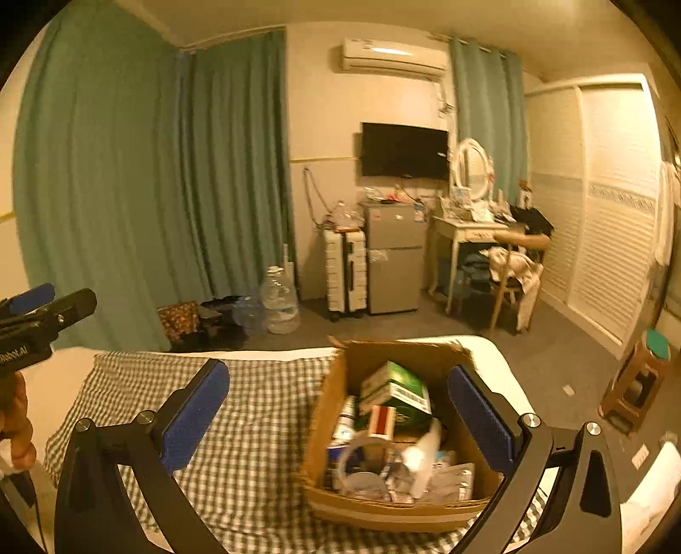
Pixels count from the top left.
**Depth estimate for the spot at pixel (383, 174), please.**
6.1 feet

**Depth to the spot at pixel (218, 76), please.**
4.9 feet

**At what distance from the camera does the spot at pixel (122, 270) appear?**
3.5 feet

**The spot at pixel (389, 440) vs the spot at pixel (510, 261): is the first one nearer the camera? Return a boolean.**
True

**For this photo, is the spot at pixel (529, 238) or the spot at pixel (318, 194) closer to the camera?**
The spot at pixel (529, 238)

**Give me the direct distance from the spot at pixel (318, 194) to the spot at pixel (529, 238).**
5.0 feet

